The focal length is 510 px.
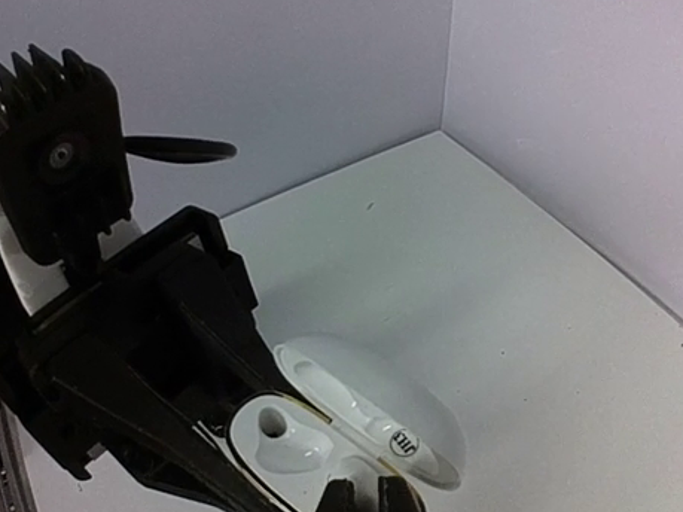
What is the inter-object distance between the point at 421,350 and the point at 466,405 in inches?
3.03

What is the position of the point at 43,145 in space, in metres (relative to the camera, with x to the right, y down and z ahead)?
(-0.069, -0.025, 0.103)

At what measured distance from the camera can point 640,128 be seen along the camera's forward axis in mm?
493

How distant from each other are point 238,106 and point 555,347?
0.454 m

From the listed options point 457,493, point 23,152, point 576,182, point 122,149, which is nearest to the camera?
point 23,152

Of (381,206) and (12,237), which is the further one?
(381,206)

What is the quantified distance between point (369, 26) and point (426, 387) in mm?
444

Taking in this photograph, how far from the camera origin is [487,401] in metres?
0.478

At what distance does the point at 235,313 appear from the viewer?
0.153 meters

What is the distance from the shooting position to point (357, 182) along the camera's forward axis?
713 mm

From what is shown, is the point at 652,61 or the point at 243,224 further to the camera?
the point at 243,224

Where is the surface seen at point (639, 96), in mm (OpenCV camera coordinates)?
(325, -175, 476)

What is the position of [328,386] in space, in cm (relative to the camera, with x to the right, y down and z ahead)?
(-0.3, 3.1, 11.9)

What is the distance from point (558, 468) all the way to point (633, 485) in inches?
3.13

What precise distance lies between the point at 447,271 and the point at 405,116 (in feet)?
0.921

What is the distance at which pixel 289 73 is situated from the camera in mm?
592

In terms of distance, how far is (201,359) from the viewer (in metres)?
0.177

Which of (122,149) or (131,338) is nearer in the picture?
(122,149)

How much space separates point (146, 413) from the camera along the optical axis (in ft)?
0.419

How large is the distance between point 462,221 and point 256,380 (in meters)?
0.553

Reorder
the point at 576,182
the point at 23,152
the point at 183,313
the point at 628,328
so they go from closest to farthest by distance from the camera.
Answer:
the point at 23,152 < the point at 183,313 < the point at 628,328 < the point at 576,182

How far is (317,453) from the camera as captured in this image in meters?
0.113

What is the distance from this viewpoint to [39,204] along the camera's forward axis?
0.369 feet
